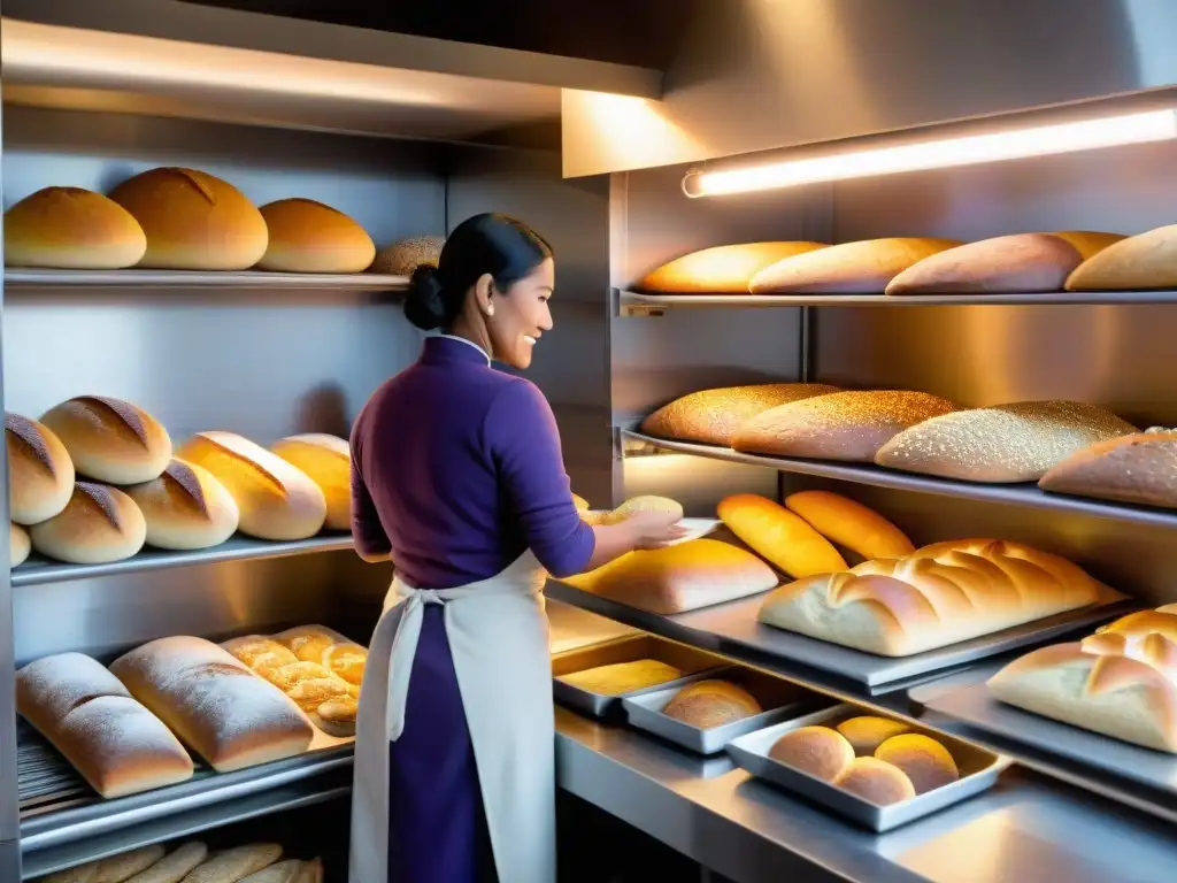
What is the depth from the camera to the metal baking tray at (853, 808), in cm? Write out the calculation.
Opposite edges: (726, 750), (1009, 764)
True size parallel to the image plane ≈ 38.6 cm
Size in the image = √((1009 − 726)² + (764 − 750)²) = 283 px
Focal length ≈ 1180 px
Distance = focal length × true size / size in the image = 1180 × 38.6 / 283 = 160.9 cm
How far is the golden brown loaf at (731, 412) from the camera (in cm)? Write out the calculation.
Opposite edges: (657, 408), (834, 391)
True size parallel to the image plane ≈ 33.3 cm
Size in the image = √((834 − 657)² + (408 − 391)²) = 178 px
Distance = focal length × true size / size in the image = 1180 × 33.3 / 178 = 220.8 cm
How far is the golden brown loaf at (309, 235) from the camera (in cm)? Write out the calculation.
Opposite edges: (266, 247), (375, 248)
True size parallel to the image plane ≈ 20.8 cm
Size in the image = √((375 − 266)² + (248 − 247)²) = 109 px
Distance = focal length × true size / size in the image = 1180 × 20.8 / 109 = 225.2 cm
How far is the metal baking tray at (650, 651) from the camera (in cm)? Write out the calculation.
Opposite edges: (558, 706), (726, 662)
True size parallel to the image plane ≈ 34.9 cm
Size in the image = √((726 − 558)² + (706 − 662)²) = 174 px
Distance = focal length × true size / size in the image = 1180 × 34.9 / 174 = 236.7 cm
